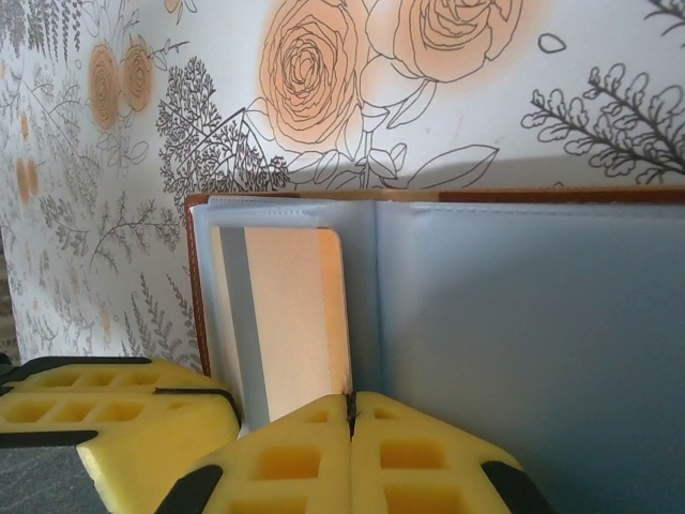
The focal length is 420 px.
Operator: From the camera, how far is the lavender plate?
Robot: I can't tell, because I don't see any lavender plate.
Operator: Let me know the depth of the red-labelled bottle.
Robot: I can't answer that: there isn't a red-labelled bottle in the photo.
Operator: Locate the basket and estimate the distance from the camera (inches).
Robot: I can't spot any basket.
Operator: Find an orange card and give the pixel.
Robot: (294, 322)
